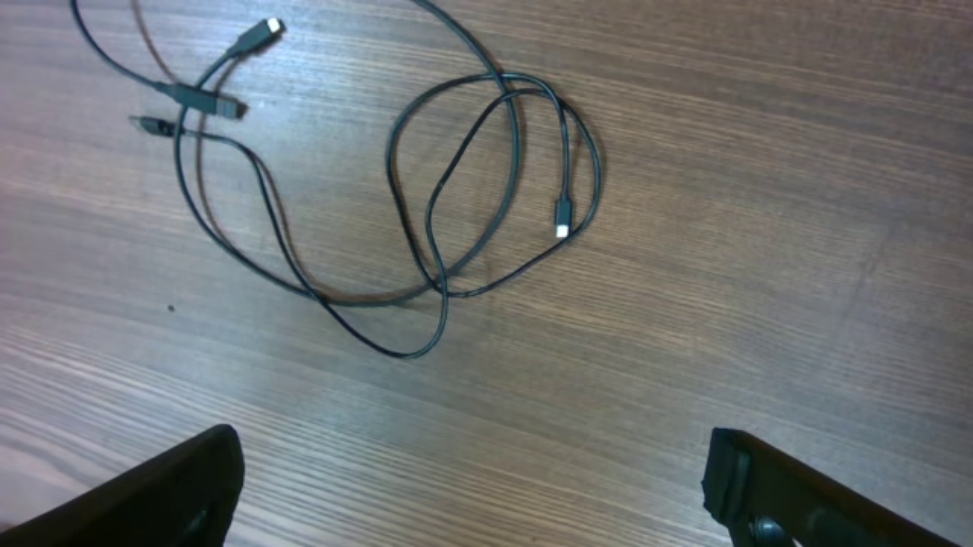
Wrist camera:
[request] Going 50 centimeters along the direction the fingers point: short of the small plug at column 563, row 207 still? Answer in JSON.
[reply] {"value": false}
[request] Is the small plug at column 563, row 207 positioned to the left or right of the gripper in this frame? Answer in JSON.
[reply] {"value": "right"}
